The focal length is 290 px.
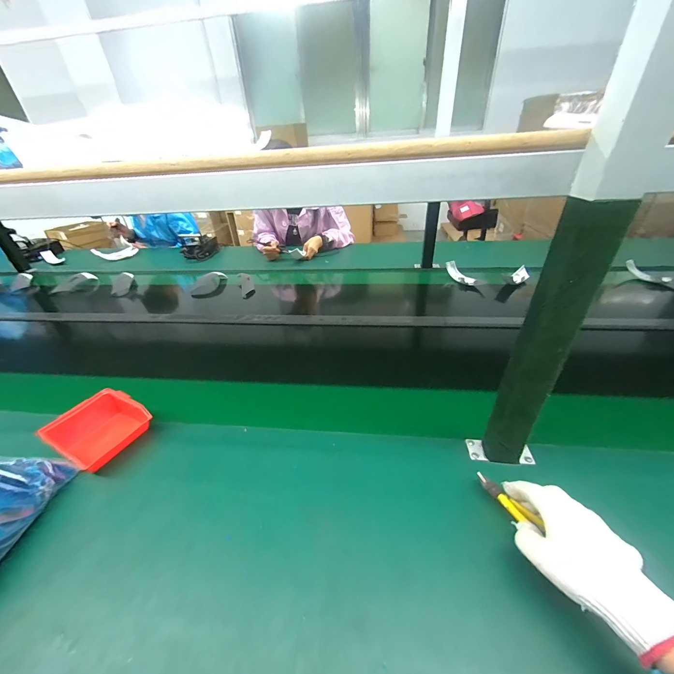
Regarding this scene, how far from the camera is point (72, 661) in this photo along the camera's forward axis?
305 mm

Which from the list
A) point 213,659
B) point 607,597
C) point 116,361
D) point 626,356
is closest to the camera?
point 607,597

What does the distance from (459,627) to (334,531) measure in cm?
17.4

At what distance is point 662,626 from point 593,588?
0.047m

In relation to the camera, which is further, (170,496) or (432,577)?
(170,496)

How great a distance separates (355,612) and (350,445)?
8.70 inches

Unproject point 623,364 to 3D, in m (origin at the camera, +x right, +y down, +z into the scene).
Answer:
(1.488, 0.142, 1.505)

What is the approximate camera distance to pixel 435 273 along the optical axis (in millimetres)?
1215

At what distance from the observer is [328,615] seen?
1.117 ft

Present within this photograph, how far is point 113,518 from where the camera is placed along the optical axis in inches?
17.24

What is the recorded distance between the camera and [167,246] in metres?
1.848

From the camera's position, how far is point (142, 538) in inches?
16.29

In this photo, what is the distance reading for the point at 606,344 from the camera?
1.482m

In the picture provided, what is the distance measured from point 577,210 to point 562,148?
0.062m

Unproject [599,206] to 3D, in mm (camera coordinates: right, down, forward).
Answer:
(243, -121, 268)

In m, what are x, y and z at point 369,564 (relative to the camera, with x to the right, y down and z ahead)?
(0.042, 0.297, 0.378)

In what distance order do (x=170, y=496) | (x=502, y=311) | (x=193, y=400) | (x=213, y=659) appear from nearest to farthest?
(x=213, y=659), (x=170, y=496), (x=193, y=400), (x=502, y=311)

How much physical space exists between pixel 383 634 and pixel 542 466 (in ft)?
1.135

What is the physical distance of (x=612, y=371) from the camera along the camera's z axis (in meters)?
1.580

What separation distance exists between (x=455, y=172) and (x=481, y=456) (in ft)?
1.425

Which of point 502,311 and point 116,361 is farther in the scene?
point 116,361

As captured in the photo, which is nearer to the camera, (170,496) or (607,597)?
(607,597)

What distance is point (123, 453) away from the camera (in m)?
0.539
